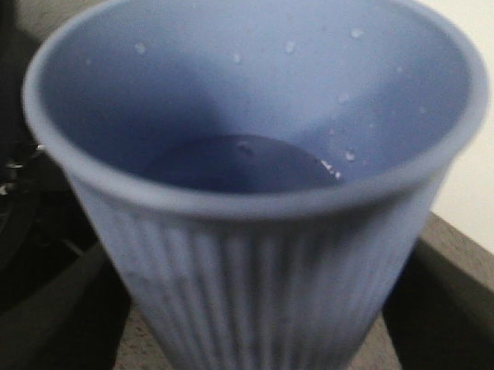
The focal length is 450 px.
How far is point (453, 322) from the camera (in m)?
0.079
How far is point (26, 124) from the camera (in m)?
0.259
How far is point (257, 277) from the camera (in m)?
0.065
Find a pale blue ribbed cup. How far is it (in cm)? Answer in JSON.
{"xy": [334, 67], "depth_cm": 11.8}
